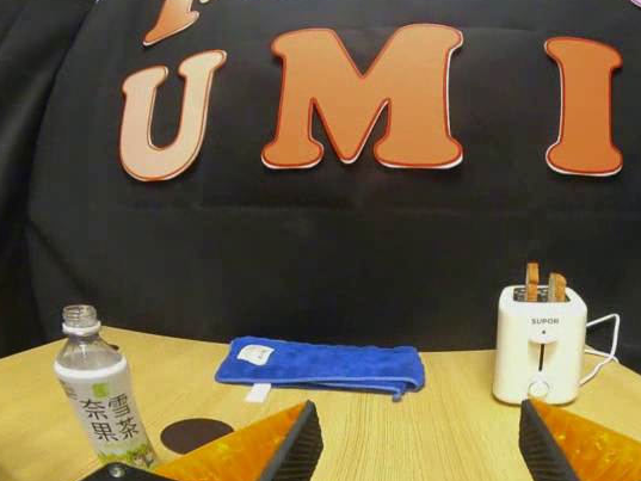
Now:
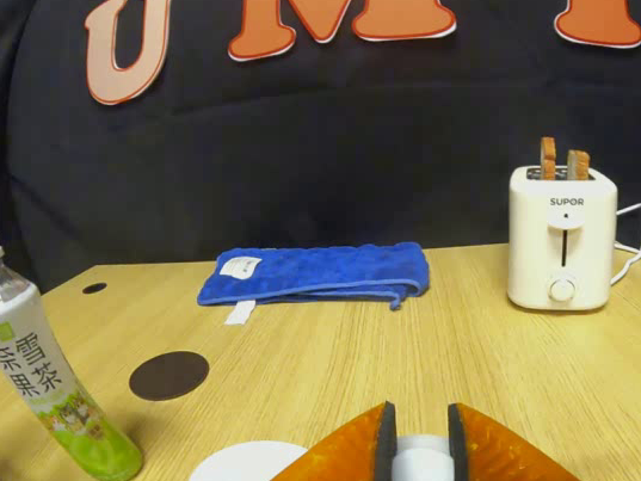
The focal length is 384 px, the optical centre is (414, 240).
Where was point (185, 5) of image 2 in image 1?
[223, 96]
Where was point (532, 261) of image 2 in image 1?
[515, 367]
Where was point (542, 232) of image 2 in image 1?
[523, 344]
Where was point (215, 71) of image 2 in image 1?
[246, 169]
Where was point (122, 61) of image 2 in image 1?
[157, 139]
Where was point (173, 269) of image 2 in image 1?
[188, 344]
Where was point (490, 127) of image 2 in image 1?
[483, 248]
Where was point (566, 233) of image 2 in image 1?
[543, 345]
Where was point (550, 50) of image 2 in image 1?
[540, 181]
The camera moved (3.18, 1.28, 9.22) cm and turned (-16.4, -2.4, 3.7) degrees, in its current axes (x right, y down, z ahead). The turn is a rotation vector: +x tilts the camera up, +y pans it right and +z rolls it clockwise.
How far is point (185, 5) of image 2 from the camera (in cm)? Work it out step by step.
Same point in image 1: (223, 96)
Lens distortion: too large to triangulate
Depth by eye ≈ 47.0 cm
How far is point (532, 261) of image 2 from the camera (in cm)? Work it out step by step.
Same point in image 1: (515, 367)
Lens distortion: too large to triangulate
Depth by eye ≈ 41.5 cm
